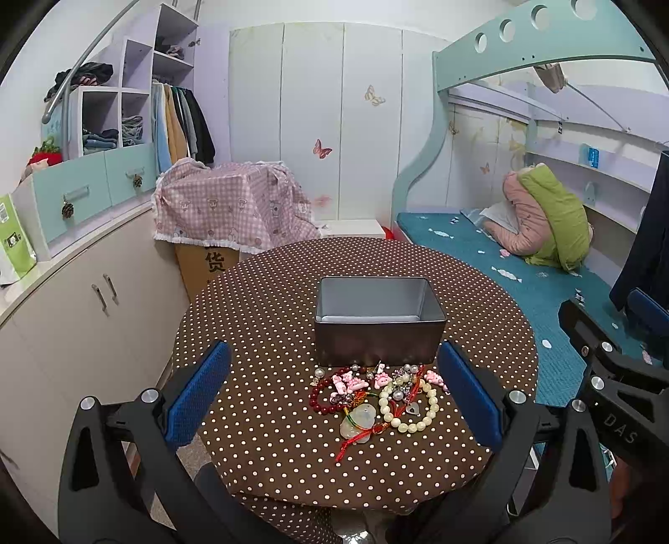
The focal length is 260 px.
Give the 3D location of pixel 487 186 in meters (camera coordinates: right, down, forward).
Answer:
(1.175, -0.641, 1.655)

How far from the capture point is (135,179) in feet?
2.761

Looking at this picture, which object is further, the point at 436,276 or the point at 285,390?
the point at 436,276

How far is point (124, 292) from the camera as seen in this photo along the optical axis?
28.94 inches

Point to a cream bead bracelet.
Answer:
[412,410]

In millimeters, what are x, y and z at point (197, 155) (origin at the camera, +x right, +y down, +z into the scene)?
(-815, -680, 1264)

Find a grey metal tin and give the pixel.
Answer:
[378, 320]

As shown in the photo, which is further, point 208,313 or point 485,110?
point 485,110

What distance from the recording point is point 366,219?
1.784m

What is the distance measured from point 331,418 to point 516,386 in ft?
0.726

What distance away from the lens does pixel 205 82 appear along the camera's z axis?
3.854 feet

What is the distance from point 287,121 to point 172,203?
93.0cm

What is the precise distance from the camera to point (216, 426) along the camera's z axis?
0.665 feet

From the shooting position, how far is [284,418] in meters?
0.221

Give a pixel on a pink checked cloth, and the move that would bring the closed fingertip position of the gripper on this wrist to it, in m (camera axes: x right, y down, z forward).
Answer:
(225,209), offset (-0.458, -0.287, 0.864)

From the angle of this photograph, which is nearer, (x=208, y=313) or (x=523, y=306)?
(x=208, y=313)

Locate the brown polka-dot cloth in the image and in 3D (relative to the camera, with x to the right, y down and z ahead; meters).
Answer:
(267, 301), at (-0.107, 0.051, 0.399)

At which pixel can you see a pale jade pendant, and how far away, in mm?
(359,421), 210 mm

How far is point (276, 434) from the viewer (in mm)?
203

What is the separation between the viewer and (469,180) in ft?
5.390

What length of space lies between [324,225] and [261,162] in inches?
22.31

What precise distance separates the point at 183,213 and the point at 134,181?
30.2cm

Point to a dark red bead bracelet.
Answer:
[320, 398]
